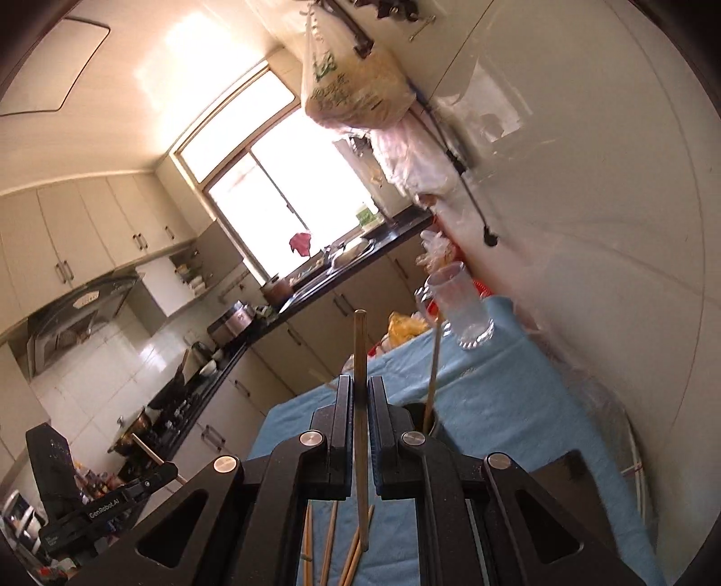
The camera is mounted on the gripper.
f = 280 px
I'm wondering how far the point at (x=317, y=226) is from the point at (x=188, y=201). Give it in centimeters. 119.8
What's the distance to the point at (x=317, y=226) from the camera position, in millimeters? 2071
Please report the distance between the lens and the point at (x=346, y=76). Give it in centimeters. 38.9
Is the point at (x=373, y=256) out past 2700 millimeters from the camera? no
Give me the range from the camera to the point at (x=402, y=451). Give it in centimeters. 7.0
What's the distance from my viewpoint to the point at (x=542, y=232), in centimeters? 37.4
